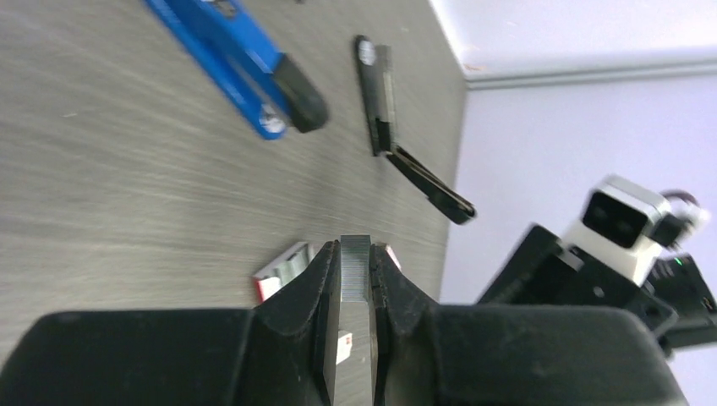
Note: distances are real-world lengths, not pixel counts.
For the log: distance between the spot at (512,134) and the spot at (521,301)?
Roughly 26.7 in.
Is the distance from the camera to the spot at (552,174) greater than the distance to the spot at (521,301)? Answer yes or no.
yes
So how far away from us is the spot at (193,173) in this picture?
Roughly 10.4 in from the viewpoint.
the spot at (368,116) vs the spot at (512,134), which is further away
The spot at (512,134) is the more distant one.
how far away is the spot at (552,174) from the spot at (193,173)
Around 30.3 in.
